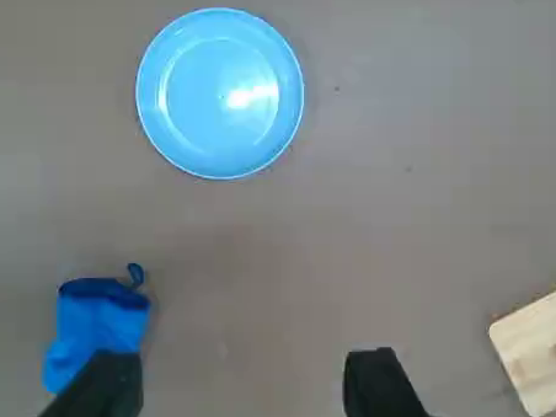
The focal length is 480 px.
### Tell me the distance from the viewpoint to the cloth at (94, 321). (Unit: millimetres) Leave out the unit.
589

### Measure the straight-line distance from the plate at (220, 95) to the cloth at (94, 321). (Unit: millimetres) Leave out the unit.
320

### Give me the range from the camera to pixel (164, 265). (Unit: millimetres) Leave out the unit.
616

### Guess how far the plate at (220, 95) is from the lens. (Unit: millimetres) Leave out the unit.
575

